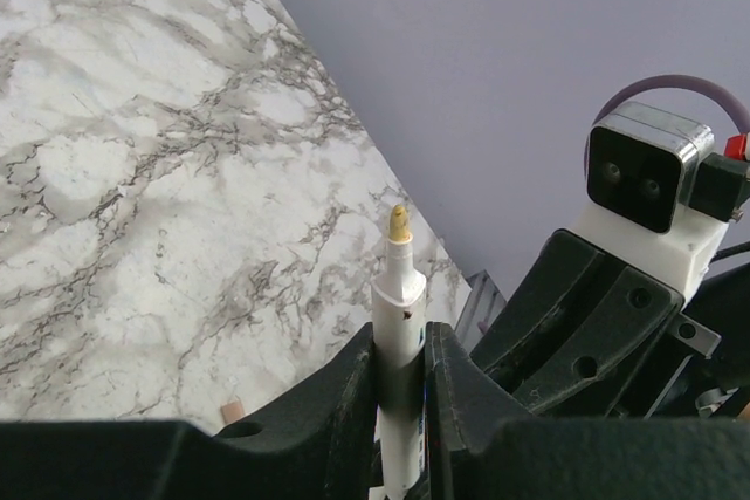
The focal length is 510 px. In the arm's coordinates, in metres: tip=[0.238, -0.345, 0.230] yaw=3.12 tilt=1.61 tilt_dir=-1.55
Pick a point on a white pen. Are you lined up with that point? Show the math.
White pen: at (400, 281)
Where the gripper would land, going straight down: (57, 495)
Error right in the picture ≈ -0.031 m, ignoring height (the point only appears right of the landing spot because of the viewpoint)
Error up in the picture ≈ -0.015 m, ignoring height (the point only appears above the landing spot because of the viewpoint)
Picture right, in the arm's axes = (cos(yaw), sin(yaw)) = (cos(3.12), sin(3.12)) = (-1.000, 0.022)
Picture up, in the arm's axes = (-sin(yaw), cos(yaw)) = (-0.022, -1.000)
Move = error right * picture right + error up * picture up = -0.031 * (-1.000, 0.022) + (-0.015) * (-0.022, -1.000) = (0.031, 0.014) m
Goal = tip + move = (0.238, -0.345) + (0.031, 0.014) = (0.269, -0.331) m
Length of the move = sqrt(0.031^2 + 0.014^2) = 0.034 m
Lined up (within 0.02 m)? 0.034 >= 0.02, so no
